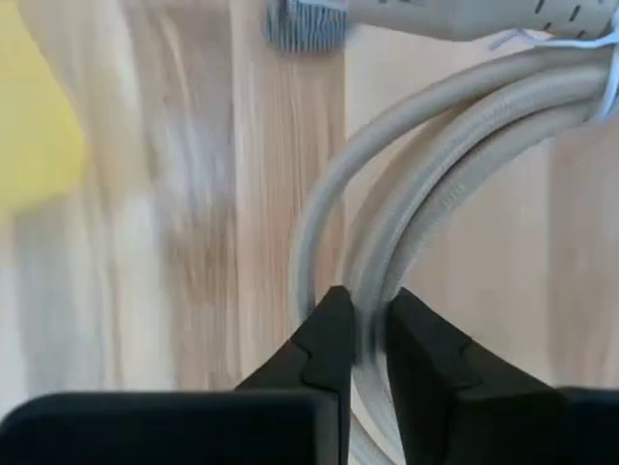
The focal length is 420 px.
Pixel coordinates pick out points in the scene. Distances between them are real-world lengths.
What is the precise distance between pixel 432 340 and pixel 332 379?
2.2 centimetres

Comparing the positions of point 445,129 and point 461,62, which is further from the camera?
point 461,62

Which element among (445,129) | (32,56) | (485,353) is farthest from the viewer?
(32,56)

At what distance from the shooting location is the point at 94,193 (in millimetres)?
173

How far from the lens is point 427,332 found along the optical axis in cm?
7.7

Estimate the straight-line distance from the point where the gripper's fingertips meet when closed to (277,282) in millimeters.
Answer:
77

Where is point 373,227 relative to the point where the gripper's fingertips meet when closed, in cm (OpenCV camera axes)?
(-0.1, -2.1, -1.2)

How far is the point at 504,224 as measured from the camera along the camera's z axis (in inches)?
7.05

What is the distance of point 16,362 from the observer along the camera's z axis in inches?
7.08

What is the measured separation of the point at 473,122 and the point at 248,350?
13.6cm

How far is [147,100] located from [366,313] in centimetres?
12.8

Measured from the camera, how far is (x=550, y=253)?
0.597 feet

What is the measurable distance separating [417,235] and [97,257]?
0.139 m

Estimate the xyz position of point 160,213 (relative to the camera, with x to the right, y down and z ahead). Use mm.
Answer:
(-61, -8, 175)

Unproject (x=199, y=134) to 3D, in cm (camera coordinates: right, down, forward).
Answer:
(-4.5, -4.0, 17.2)

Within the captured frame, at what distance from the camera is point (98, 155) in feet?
0.564

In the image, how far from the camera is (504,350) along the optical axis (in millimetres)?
187

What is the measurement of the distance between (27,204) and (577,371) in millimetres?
253

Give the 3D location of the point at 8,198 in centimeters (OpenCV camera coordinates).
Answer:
(-12.0, -1.4, 17.1)

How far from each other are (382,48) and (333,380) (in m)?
0.148

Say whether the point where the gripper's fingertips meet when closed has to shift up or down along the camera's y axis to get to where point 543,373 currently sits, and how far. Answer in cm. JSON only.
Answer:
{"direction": "down", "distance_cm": 4.6}

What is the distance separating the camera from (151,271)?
0.178 metres

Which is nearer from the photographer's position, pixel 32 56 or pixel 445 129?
pixel 445 129

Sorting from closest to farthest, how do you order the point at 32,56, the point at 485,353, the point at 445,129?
the point at 485,353, the point at 445,129, the point at 32,56

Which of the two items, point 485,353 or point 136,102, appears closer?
point 485,353

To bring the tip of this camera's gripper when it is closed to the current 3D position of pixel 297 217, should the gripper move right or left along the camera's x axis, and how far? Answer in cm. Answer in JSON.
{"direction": "left", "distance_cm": 2.1}

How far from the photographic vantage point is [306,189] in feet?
0.578
